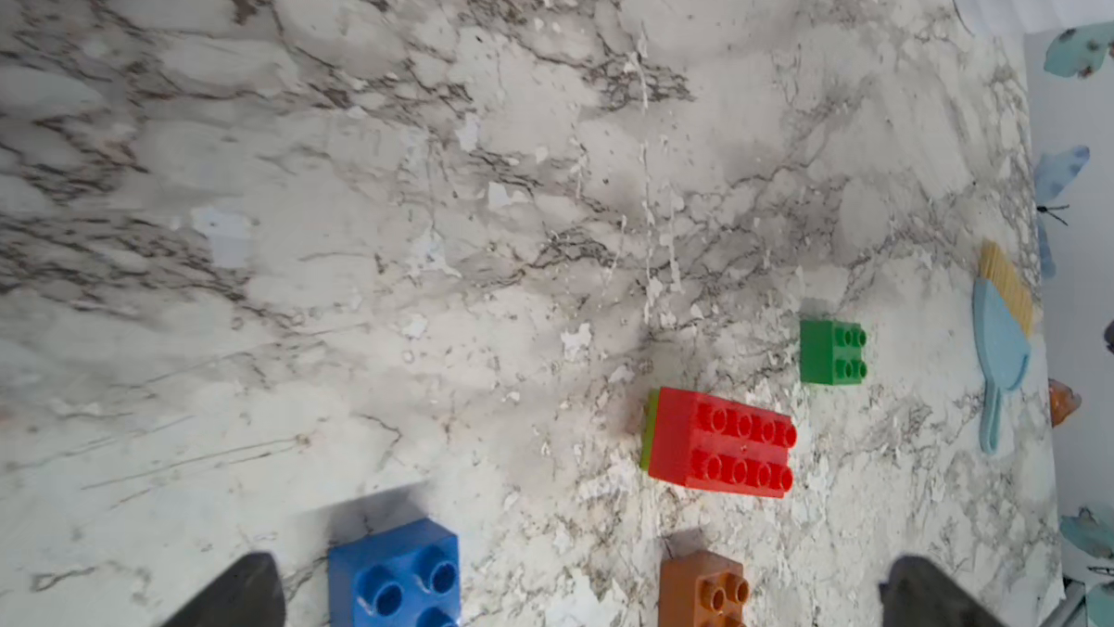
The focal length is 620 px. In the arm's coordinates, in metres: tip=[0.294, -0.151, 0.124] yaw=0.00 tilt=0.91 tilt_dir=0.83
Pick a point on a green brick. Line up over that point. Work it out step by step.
Green brick: at (832, 360)
Spot straight below the gripper: (323, 465)
Gap right in the image ~ 0.250 m
Gap up in the image ~ 0.020 m
Image right, in the arm's axes = (cos(yaw), sin(yaw)) = (cos(0.00), sin(0.00)) = (1.000, 0.000)
Image up, in the arm's axes = (-sin(yaw), cos(yaw)) = (0.000, 1.000)
Move = gap right * image right + gap up * image up = 0.250 * (1.000, 0.000) + 0.020 * (0.000, 1.000) = (0.250, 0.020) m
Goal = tip + move = (0.294, -0.151) + (0.250, 0.020) = (0.544, -0.131) m
Length of the move = sqrt(0.250**2 + 0.020**2) = 0.251 m
Lined up to begin with (within 0.02 m)? 0.251 >= 0.02, so no
